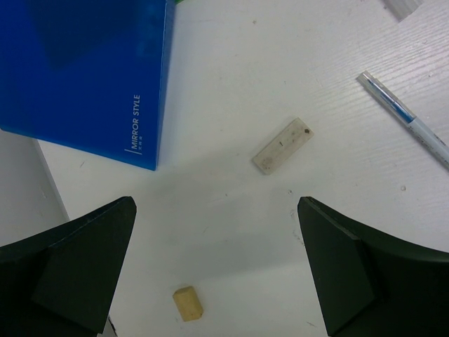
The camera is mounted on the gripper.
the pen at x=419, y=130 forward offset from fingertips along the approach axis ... 3.0 in
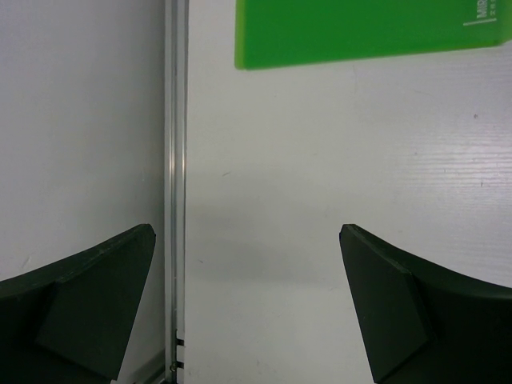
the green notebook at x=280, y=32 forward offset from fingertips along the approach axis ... 9.6 in
